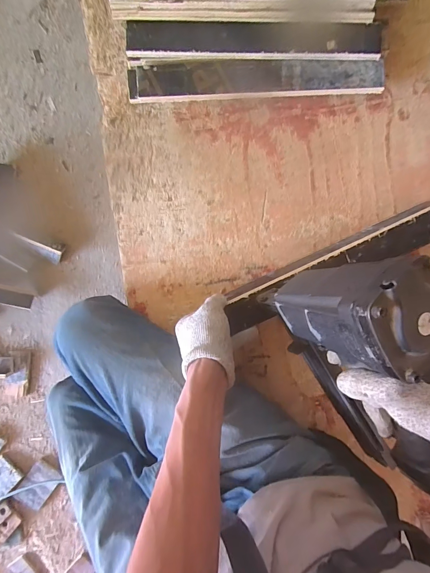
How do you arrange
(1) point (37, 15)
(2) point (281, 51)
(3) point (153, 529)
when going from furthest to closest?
(1) point (37, 15)
(2) point (281, 51)
(3) point (153, 529)

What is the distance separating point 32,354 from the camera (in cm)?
116.2

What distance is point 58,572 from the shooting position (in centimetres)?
120.7

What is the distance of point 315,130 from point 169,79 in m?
0.237

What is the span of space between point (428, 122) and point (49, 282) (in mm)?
1140

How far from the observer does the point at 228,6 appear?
0.447m

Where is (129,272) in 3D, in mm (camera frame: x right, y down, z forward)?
(-139, -23, 522)

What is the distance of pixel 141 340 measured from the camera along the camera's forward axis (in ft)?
1.524

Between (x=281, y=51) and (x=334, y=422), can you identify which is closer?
(x=281, y=51)

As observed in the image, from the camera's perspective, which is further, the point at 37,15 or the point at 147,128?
the point at 37,15

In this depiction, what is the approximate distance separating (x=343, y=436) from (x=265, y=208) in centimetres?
39.7

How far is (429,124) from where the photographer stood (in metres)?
0.512

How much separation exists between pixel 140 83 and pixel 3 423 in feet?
4.086

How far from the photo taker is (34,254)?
1108 millimetres

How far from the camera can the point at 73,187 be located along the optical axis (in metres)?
1.124

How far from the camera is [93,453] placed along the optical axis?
21.01 inches

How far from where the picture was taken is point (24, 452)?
1183 millimetres

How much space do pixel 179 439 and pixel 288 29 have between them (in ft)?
1.818

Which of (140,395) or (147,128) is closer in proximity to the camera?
(140,395)

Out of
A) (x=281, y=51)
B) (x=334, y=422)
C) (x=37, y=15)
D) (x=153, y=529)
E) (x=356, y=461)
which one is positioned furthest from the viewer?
(x=37, y=15)

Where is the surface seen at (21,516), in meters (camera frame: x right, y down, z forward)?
(-0.711, 0.848, 1.185)

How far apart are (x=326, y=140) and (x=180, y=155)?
0.232 metres

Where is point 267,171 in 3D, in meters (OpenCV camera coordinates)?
(0.084, -0.182, 0.510)
